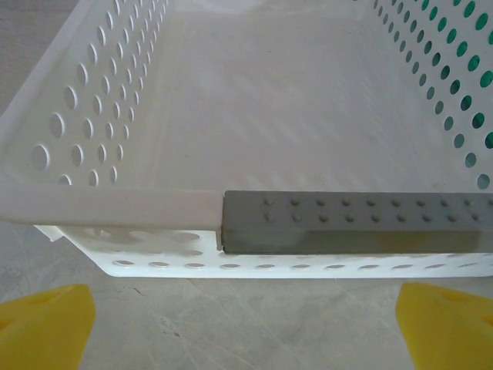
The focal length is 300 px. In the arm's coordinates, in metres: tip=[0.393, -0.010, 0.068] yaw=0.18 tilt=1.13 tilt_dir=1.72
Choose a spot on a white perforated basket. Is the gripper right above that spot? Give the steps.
White perforated basket: pixel (115, 204)
Going straight down, the gripper lands at: (244, 300)
Offset right in the image ≈ -0.034 m
Offset up in the image ≈ 0.011 m
Image right, in the arm's axes = (cos(yaw), sin(yaw)) = (cos(0.18), sin(0.18)) = (0.984, 0.179)
Image up, in the arm's axes = (-sin(yaw), cos(yaw)) = (-0.179, 0.984)
Move = offset right · image right + offset up · image up = -0.034 · (0.984, 0.179) + 0.011 · (-0.179, 0.984) = (-0.035, 0.005) m
Target = tip + move = (0.393, -0.010) + (-0.035, 0.005) = (0.358, -0.005) m
Length of the move = √((-0.035)² + 0.005²) = 0.035 m
Lined up (within 0.02 m)? 0.035 ≥ 0.02, so no
